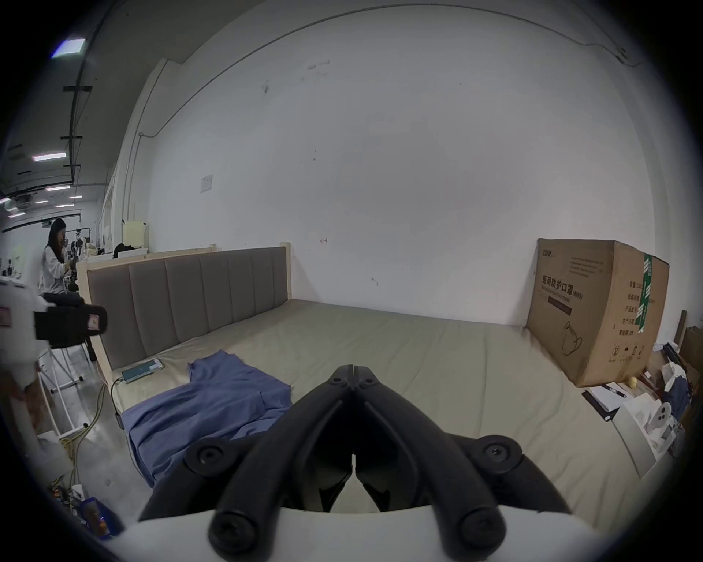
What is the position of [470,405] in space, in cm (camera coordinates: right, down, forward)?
(30.5, 31.8, 41.6)

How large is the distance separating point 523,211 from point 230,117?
97.36 inches

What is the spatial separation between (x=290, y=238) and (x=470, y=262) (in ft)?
3.620

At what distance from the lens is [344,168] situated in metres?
1.120

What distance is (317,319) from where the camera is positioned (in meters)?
1.018

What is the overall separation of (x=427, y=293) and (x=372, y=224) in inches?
19.08

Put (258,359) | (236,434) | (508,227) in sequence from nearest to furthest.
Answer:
(236,434) → (258,359) → (508,227)

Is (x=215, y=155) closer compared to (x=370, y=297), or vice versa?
(x=370, y=297)

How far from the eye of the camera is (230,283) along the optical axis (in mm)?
894

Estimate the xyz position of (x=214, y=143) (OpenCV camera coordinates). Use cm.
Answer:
(-136.4, -137.4, 148.6)

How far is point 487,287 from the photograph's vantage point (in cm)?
96.1

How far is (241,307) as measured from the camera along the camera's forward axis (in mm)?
965

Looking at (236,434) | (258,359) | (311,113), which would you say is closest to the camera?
(236,434)

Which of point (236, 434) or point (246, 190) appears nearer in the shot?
point (236, 434)

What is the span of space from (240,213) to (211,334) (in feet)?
3.568

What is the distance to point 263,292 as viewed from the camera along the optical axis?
111.2 cm

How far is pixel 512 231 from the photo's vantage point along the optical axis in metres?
0.862

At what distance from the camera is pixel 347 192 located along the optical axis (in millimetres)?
1142

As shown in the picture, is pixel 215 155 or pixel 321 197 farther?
pixel 215 155

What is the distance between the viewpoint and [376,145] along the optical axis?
103.0 cm

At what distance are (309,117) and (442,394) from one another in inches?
65.66

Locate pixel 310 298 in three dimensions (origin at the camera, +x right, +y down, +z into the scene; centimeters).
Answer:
(-26.8, 11.3, 135.4)

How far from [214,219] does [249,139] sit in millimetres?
783
